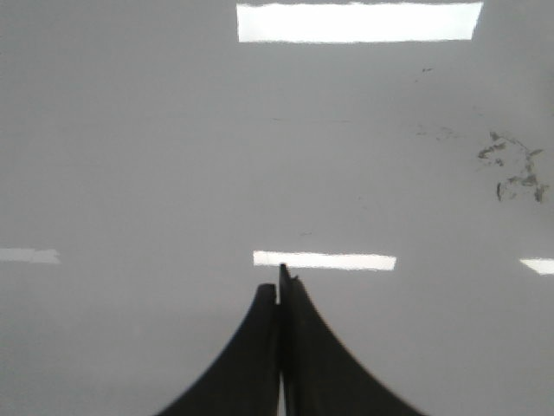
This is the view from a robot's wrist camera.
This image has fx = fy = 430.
- Quick one: depth of the spot at pixel (385,157)?
- around 35.2 centimetres
- Tell me how far into the scene the spot at pixel (150,376) sits, measured from the camera.
- around 32.6 centimetres
- Estimate the camera's range to the spot at pixel (108,67).
- around 37.7 centimetres
